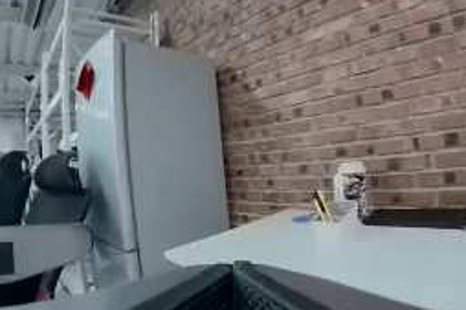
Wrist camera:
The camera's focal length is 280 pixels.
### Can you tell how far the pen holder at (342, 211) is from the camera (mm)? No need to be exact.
750

